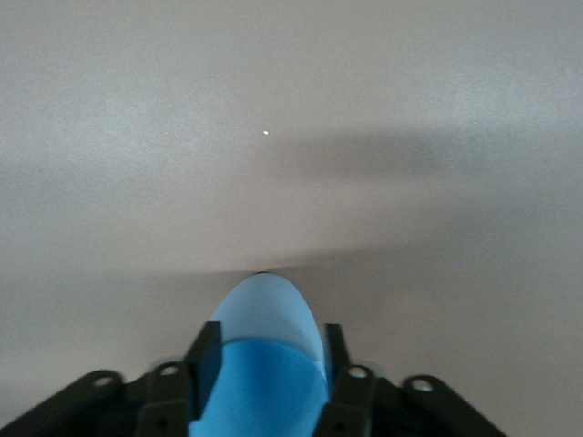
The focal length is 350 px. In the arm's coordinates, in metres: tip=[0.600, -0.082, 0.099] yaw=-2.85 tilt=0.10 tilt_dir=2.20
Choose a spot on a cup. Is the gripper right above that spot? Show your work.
Cup: pixel (265, 356)
Spot straight below the gripper: (272, 355)
Gap right in the image ≈ -0.003 m
Gap up in the image ≈ 0.003 m
Image right, in the arm's axes = (cos(yaw), sin(yaw)) = (cos(-2.85), sin(-2.85)) = (-0.958, -0.287)
Image up, in the arm's axes = (-sin(yaw), cos(yaw)) = (0.287, -0.958)
Move = gap right · image right + gap up · image up = -0.003 · (-0.958, -0.287) + 0.003 · (0.287, -0.958) = (0.004, -0.002) m
Goal = tip + move = (0.600, -0.082) + (0.004, -0.002) = (0.604, -0.084) m
Distance to move = √(0.004² + (-0.002)²) = 0.004 m
Lined up (within 0.02 m)? 0.004 < 0.02, so yes
